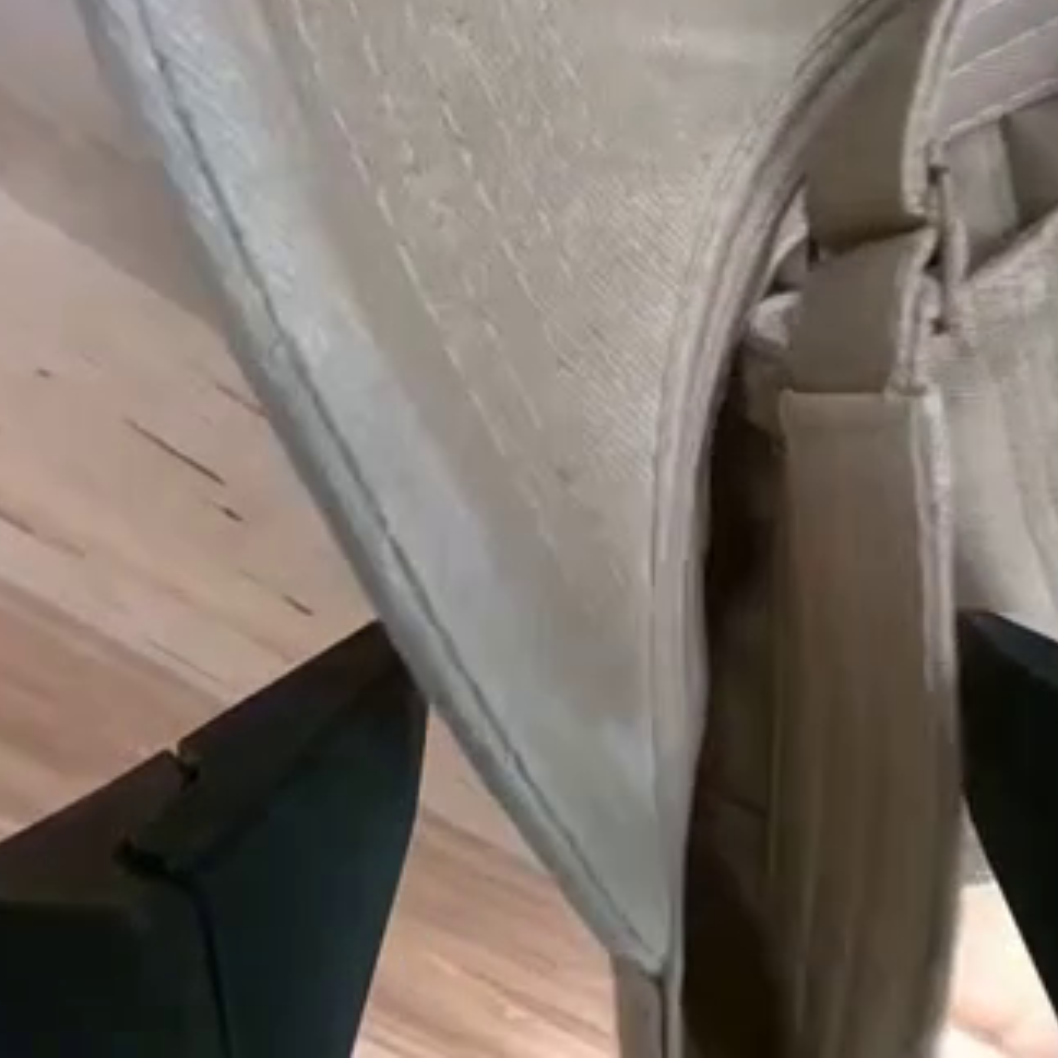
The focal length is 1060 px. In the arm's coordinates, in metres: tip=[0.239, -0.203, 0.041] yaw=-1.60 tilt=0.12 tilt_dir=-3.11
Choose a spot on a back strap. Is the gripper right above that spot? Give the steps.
Back strap: at (866, 535)
Going straight down, the gripper lands at: (696, 650)
Error right in the image ≈ 0.015 m
Error up in the image ≈ 0.014 m
Image right, in the arm's axes = (cos(yaw), sin(yaw)) = (cos(-1.60), sin(-1.60)) = (-0.029, -1.000)
Image up, in the arm's axes = (-sin(yaw), cos(yaw)) = (1.000, -0.029)
Move = error right × image right + error up × image up = 0.015 × (-0.029, -1.000) + 0.014 × (1.000, -0.029) = (0.014, -0.015) m
Goal = tip + move = (0.239, -0.203) + (0.014, -0.015) = (0.253, -0.218) m
Distance to move = √(0.014² + (-0.015)²) = 0.021 m
Lined up (within 0.02 m)? 0.021 ≥ 0.02, so no
